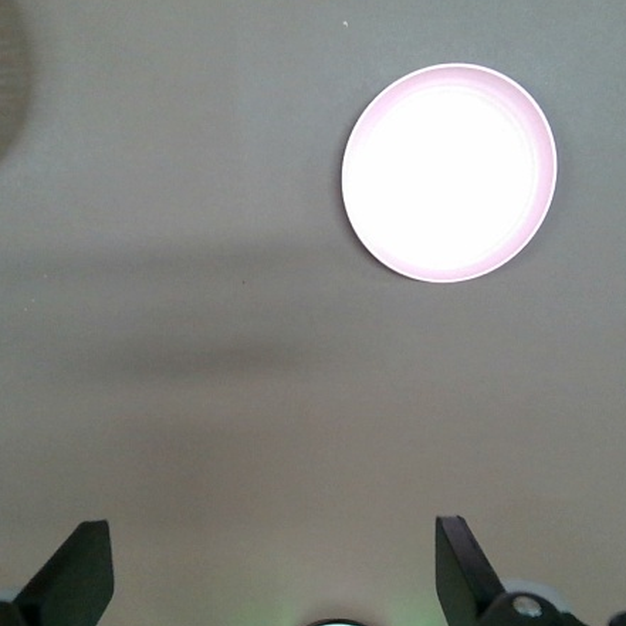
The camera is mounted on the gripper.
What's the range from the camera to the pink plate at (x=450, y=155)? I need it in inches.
20.2 inches.
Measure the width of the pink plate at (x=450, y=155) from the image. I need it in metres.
0.196 metres.
